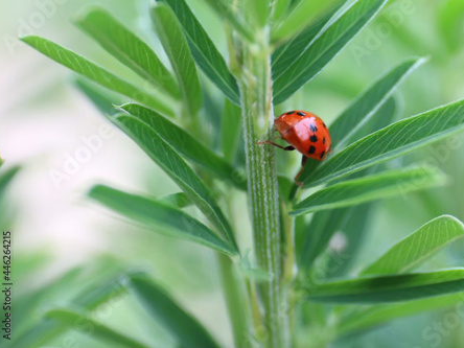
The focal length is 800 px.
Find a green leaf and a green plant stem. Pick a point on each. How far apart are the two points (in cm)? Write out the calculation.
Green leaf: at (395, 287), depth ≈ 8.7 cm
Green plant stem: at (264, 182), depth ≈ 8.2 cm
Gap in the image plane ≈ 1.8 cm
Depth gap = 8.7 - 8.2 = 0.5 cm
Total distance = √(gap in the image plane² + depth gap²) = √(1.8² + 0.5²) = 1.9 cm
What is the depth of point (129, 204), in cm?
7.1
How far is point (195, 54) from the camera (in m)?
0.083
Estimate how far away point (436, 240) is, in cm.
8.1
